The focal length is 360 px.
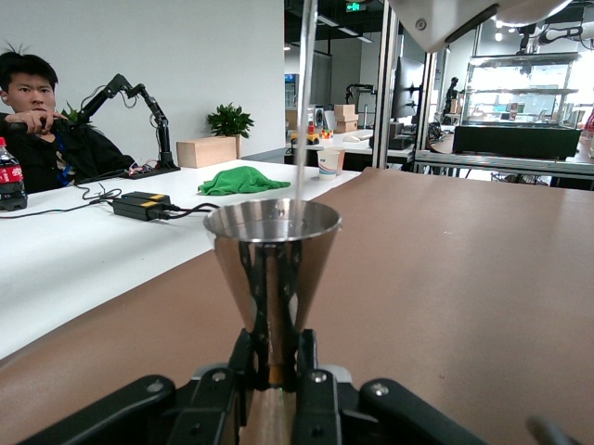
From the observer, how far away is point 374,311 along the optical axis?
41.0 cm

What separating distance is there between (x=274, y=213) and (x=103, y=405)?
85mm

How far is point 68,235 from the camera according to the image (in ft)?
2.148

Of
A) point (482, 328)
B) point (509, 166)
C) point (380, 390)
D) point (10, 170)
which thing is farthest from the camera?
point (509, 166)

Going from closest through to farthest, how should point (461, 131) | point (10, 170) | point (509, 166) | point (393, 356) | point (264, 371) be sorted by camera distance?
point (264, 371)
point (393, 356)
point (10, 170)
point (509, 166)
point (461, 131)

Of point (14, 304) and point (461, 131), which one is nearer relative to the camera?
point (14, 304)

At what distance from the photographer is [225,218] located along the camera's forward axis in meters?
0.137

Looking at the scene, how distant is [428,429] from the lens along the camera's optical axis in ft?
0.302

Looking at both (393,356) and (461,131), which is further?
(461,131)

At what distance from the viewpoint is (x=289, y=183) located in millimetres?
1040

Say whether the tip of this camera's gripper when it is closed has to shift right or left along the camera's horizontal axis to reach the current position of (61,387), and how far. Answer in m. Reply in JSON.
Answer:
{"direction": "left", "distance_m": 0.189}

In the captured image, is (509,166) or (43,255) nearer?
(43,255)

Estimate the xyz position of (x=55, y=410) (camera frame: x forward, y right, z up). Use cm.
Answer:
(27.5, -18.9, -14.2)

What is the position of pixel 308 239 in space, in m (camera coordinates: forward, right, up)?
(0.112, 0.003, -0.004)

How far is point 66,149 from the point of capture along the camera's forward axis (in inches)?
56.70

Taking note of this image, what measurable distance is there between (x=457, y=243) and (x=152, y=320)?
487 millimetres

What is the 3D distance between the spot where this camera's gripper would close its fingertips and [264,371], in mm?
25

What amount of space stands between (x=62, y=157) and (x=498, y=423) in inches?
64.93

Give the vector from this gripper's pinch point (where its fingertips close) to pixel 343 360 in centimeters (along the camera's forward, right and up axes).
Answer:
(16.9, 5.1, -6.2)

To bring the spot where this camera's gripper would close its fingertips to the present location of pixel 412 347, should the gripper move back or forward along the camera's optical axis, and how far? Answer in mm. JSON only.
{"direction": "forward", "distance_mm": 187}

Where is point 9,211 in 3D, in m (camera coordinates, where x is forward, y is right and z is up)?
(0.789, -0.642, 0.032)

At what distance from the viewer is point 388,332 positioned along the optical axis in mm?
374

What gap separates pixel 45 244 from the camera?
0.615m

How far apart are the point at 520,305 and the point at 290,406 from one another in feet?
1.271

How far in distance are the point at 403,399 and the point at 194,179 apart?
1.096 meters

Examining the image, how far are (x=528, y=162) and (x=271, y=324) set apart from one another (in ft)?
5.581

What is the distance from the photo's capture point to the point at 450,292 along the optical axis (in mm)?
453
